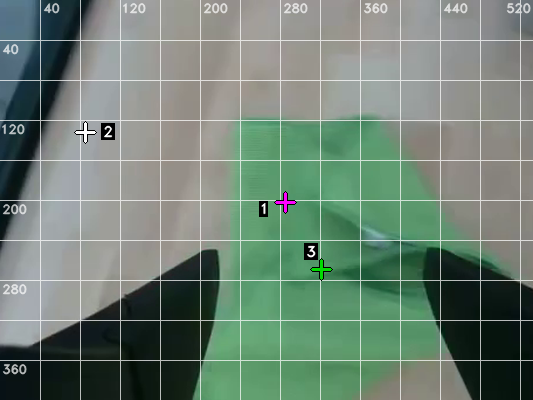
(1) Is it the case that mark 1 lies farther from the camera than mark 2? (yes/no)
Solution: no
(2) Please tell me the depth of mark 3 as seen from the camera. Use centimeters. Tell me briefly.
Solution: About 24.8 cm from the camera.
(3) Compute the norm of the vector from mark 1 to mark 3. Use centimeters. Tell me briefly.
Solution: Best guess: 5.5 cm.
